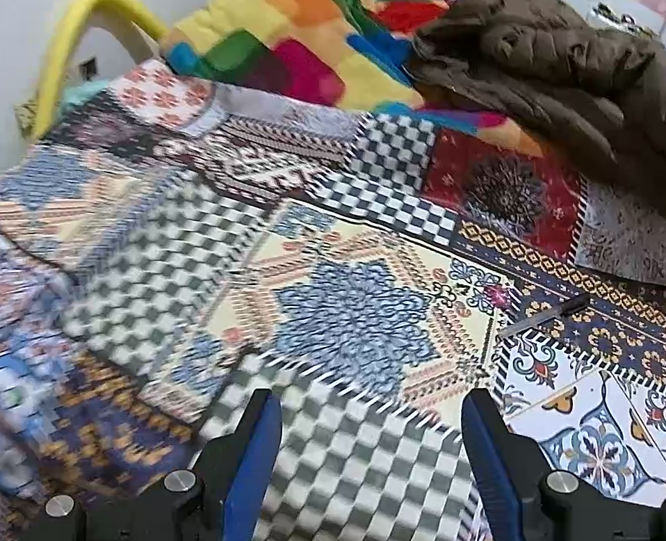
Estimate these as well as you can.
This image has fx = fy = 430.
- distance camera the point at (x=46, y=192)
In inches, please.
= 14.2
- Calculate the distance from the point at (x=635, y=519) to the point at (x=290, y=519). In inches, please.
= 9.2
- depth of the point at (x=290, y=519)
In inches, please.
= 9.5
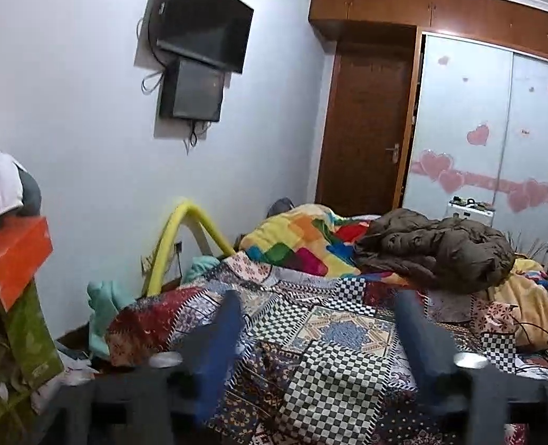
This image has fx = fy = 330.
- distance camera the point at (x=85, y=112)
In inches, please.
= 41.3
- Calculate the distance from the point at (x=279, y=3) to the point at (x=141, y=161). In inches, please.
= 63.5
- depth of the point at (x=76, y=73)
In inches, please.
= 37.4
